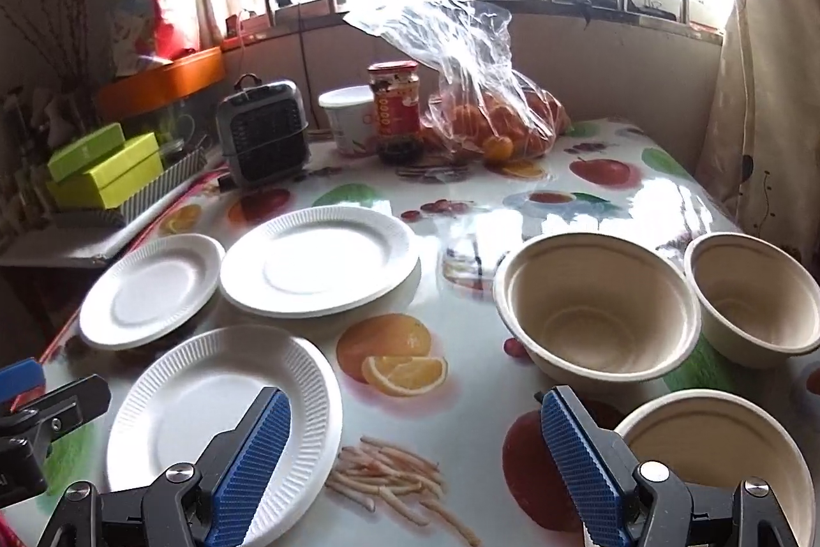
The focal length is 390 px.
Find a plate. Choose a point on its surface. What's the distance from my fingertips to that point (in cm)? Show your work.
Where the fingertips would meet: pixel (416, 395), depth ≈ 12.9 cm
Plate: pixel (316, 260), depth ≈ 34.8 cm
Ahead = object depth − fingertip depth = 34.8 − 12.9 = 21.9 cm
Right of the fingertips ≈ -8.9 cm
Down from the fingertips ≈ -6.1 cm
Straight-line distance = √(ahead² + right² + down²) = √(21.9² + (-8.9)² + (-6.1)²) = 24.4 cm
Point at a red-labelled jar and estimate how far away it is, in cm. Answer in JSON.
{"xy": [394, 81], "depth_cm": 43.6}
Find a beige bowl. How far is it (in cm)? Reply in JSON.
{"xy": [600, 311], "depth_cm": 25.0}
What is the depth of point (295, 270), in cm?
33.6
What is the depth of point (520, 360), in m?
0.244
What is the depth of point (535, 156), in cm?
49.4
